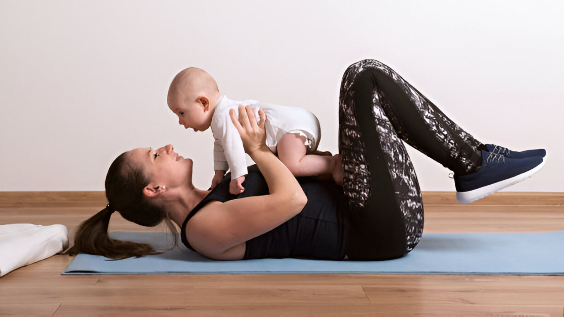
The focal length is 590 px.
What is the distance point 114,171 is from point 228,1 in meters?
2.02

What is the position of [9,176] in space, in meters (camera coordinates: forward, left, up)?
(4.13, 1.90, -0.12)

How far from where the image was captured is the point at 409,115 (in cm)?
221

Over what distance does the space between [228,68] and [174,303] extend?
239 centimetres

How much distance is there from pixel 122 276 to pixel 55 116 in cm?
224

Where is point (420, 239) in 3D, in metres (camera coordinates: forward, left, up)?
(2.83, -0.67, -0.39)

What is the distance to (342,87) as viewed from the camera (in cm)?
230

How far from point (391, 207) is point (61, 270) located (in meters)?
1.32

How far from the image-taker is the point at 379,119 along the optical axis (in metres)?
2.22

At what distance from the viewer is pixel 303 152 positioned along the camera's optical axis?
7.78 feet

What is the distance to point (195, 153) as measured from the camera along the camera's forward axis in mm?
4105

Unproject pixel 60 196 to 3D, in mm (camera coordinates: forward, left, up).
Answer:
(4125, 1541, -269)

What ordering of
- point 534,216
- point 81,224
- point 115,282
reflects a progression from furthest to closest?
point 534,216 → point 81,224 → point 115,282

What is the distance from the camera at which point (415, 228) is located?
90.5 inches

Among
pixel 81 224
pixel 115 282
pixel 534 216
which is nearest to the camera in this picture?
pixel 115 282

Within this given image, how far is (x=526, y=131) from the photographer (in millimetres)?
4148

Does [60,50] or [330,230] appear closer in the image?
[330,230]

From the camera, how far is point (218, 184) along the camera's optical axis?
2.39 meters

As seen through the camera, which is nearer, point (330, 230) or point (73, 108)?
point (330, 230)

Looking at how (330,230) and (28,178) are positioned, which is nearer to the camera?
(330,230)

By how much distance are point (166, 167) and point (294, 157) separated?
512 mm

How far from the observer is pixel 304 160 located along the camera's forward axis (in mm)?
2352

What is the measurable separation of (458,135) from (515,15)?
7.23 ft
